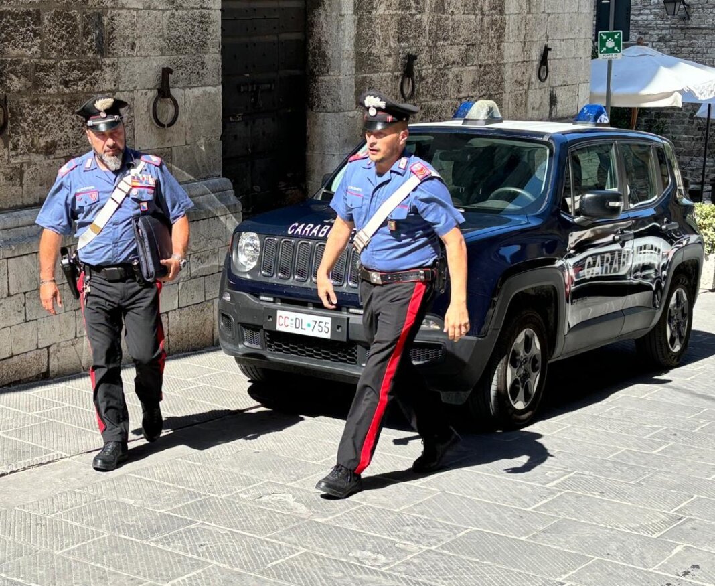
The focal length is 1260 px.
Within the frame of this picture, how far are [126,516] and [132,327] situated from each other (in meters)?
1.17

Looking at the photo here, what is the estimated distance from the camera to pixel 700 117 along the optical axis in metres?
24.1

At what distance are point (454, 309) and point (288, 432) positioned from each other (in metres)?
1.71

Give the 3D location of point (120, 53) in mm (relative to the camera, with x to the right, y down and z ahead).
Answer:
(-1654, -1675, 8828)

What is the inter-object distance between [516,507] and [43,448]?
8.30ft

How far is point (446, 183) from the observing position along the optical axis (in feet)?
25.5

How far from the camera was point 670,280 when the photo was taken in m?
8.80

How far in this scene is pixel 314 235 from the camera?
23.2 feet

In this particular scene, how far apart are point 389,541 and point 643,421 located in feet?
9.25

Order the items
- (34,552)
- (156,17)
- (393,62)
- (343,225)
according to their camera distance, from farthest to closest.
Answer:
1. (393,62)
2. (156,17)
3. (343,225)
4. (34,552)

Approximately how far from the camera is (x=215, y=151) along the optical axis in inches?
389

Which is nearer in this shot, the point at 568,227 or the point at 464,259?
the point at 464,259

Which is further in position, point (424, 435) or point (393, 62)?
point (393, 62)

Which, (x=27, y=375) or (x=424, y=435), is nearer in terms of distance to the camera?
(x=424, y=435)

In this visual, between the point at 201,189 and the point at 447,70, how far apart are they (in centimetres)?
450

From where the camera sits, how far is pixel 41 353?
27.1 feet

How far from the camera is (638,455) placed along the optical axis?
22.5 ft

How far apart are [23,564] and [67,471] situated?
132cm

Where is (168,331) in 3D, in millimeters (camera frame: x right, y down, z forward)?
(-1380, 283, 9219)

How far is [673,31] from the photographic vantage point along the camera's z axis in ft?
90.0

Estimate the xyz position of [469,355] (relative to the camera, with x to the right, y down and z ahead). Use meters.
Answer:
(0.59, 0.33, 6.67)

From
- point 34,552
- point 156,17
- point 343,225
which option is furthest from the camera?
point 156,17

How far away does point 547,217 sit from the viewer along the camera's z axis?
741cm
